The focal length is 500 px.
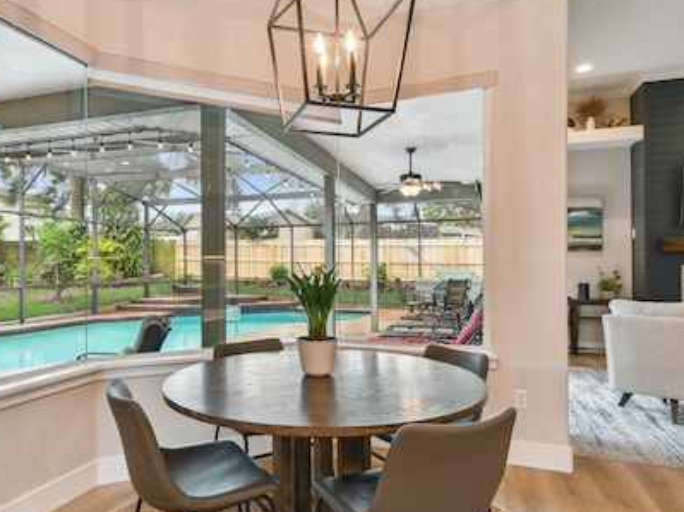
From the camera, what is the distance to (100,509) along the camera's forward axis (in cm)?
244

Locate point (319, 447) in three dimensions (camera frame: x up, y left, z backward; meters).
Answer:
(-0.81, 0.10, -2.08)

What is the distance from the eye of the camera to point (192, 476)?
177 centimetres

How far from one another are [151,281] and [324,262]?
1326 millimetres

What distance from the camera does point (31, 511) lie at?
230 centimetres

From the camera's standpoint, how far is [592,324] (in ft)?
23.7

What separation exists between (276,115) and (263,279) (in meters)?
1.19

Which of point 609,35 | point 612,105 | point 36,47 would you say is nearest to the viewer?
point 36,47

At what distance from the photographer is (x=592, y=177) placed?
732 centimetres

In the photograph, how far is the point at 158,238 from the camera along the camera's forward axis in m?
3.30

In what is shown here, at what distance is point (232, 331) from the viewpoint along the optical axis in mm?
3459

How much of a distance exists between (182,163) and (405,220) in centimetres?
194

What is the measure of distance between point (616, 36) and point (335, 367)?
5.02m

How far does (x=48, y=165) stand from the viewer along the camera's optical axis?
297cm

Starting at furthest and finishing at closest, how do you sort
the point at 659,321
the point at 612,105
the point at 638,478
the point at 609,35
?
the point at 612,105, the point at 609,35, the point at 659,321, the point at 638,478

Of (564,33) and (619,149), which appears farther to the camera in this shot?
(619,149)

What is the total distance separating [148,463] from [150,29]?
248 cm

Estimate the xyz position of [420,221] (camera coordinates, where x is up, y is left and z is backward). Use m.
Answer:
(0.29, -0.65, -4.32)

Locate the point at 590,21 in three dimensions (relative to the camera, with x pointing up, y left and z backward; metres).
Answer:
(2.24, -2.36, -5.05)

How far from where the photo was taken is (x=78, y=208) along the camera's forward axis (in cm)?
303

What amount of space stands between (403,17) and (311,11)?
0.67 meters

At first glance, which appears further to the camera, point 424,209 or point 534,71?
point 424,209

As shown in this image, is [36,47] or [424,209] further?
[424,209]
